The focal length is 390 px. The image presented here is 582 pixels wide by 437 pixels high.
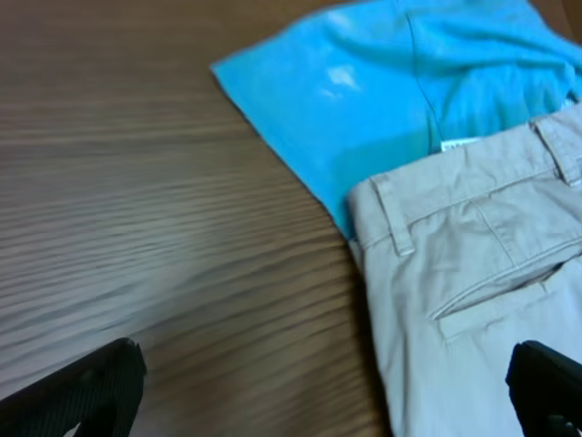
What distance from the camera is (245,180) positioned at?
26.8cm

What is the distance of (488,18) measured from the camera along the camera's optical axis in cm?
28.7

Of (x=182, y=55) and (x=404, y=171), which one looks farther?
(x=182, y=55)

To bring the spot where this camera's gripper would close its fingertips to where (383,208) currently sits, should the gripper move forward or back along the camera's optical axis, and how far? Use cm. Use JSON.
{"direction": "forward", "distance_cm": 14.9}

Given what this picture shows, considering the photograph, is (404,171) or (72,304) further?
(404,171)

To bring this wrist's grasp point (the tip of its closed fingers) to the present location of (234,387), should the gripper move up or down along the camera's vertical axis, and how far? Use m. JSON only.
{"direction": "down", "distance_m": 0.067}

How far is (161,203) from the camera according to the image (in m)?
0.250

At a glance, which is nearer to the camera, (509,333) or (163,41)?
(509,333)

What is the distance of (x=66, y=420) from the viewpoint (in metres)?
0.072

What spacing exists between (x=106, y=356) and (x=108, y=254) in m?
0.166

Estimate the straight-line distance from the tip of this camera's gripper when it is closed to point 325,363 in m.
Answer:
0.173

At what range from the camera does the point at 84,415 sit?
0.078 metres

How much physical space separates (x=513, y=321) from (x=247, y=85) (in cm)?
23.8

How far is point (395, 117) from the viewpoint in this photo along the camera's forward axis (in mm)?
303

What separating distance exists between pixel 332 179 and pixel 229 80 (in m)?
0.099

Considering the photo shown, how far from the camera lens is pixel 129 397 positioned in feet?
0.305

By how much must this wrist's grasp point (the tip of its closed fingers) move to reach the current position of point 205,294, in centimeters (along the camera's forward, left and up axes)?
(15.1, 6.0, -1.2)

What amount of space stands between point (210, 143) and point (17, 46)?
0.403 feet

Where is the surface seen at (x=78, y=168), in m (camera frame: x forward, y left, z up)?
(0.242, 0.124, 0.030)

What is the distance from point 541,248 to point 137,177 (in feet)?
0.866

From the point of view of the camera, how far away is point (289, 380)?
0.813 ft

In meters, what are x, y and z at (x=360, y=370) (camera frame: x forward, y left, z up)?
(0.261, -0.047, -0.102)

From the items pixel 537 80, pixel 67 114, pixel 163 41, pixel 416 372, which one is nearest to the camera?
pixel 416 372

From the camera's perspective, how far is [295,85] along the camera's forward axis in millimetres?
291

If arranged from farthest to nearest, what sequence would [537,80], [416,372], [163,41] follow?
[537,80], [163,41], [416,372]

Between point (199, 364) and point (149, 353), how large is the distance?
2.9 centimetres

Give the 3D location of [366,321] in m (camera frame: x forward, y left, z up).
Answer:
(0.270, -0.053, -0.071)
